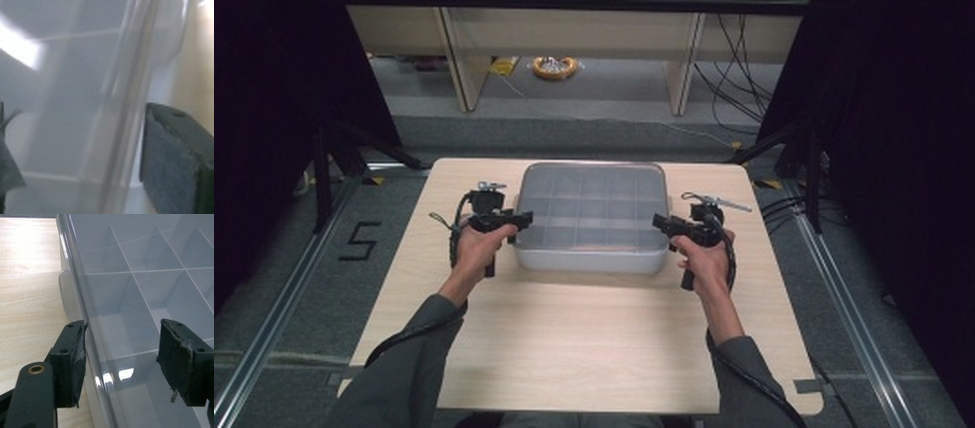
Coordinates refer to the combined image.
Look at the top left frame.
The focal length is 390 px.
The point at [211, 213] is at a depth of three inches.
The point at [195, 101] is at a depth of nine inches.
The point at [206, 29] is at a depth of eleven inches.
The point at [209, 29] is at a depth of eleven inches.
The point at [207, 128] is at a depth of nine inches.
